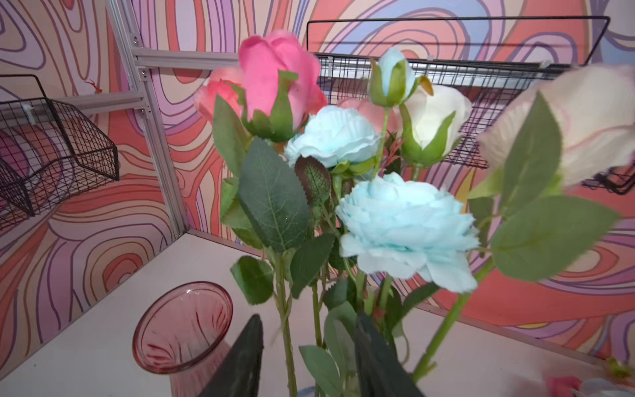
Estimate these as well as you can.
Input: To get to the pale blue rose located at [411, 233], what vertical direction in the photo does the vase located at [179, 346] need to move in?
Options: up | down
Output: up
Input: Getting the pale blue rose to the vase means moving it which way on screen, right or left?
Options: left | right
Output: left
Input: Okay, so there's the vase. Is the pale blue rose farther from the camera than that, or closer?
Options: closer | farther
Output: closer
